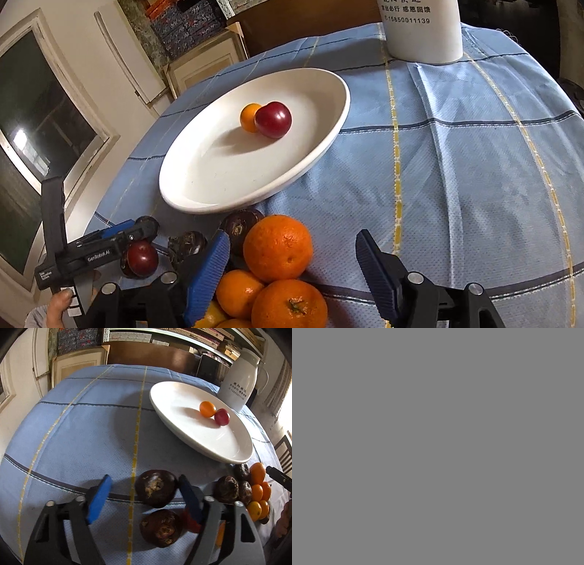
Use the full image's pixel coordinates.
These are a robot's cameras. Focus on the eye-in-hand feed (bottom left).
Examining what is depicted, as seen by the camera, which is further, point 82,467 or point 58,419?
point 58,419

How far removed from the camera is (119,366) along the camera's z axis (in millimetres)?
396

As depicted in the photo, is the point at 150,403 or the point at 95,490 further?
the point at 150,403

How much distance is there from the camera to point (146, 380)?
32.3 centimetres

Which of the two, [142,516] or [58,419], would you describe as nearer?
[142,516]

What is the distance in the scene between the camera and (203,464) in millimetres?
155

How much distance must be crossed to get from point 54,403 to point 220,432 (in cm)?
39.2

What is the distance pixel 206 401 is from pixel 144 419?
14.8 centimetres

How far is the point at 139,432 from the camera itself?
17.4 cm

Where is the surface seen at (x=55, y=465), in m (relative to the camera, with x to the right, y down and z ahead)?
(-0.120, 0.024, 0.116)

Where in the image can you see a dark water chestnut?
[156,488]

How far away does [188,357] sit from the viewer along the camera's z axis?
2.495ft

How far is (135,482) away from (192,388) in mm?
298

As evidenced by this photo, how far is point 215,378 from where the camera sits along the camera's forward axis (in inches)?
32.62

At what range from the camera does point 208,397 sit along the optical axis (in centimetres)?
27.0

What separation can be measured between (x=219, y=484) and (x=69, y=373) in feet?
4.309

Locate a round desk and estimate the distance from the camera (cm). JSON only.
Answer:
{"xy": [76, 441], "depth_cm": 14.5}

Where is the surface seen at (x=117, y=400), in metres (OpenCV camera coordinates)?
(-0.058, -0.103, 0.221)

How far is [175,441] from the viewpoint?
0.568ft
